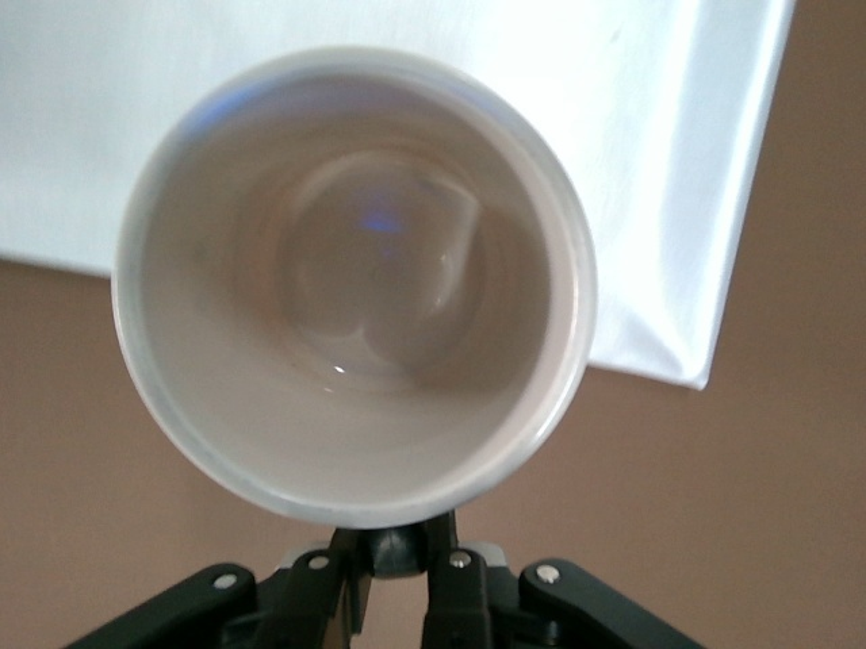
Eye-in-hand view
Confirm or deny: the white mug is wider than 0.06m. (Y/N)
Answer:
Y
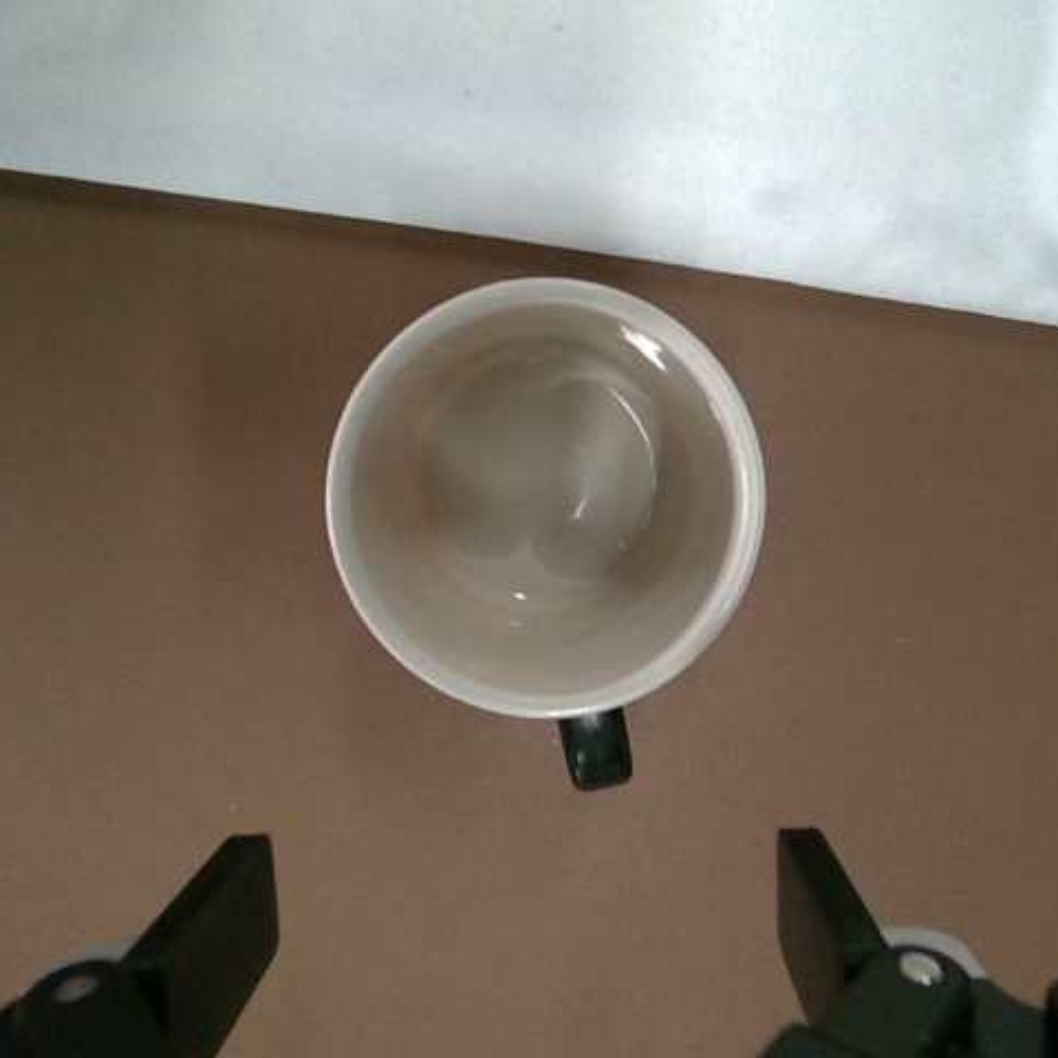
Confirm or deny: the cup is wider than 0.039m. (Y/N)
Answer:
Y
